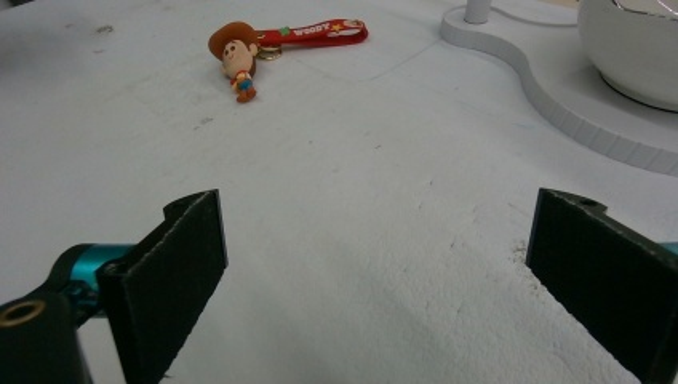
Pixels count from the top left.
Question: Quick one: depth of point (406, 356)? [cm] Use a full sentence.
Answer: The distance from the camera to point (406, 356) is 13.6cm.

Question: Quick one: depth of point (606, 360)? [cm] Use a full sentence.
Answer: The distance from the camera to point (606, 360) is 13.1cm.

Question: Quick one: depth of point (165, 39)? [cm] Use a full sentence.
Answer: The distance from the camera to point (165, 39) is 35.0cm.

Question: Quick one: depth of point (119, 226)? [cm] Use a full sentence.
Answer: The distance from the camera to point (119, 226) is 19.0cm.

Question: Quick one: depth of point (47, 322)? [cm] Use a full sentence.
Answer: The distance from the camera to point (47, 322) is 5.3cm.

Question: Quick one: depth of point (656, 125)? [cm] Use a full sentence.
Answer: The distance from the camera to point (656, 125) is 19.9cm.

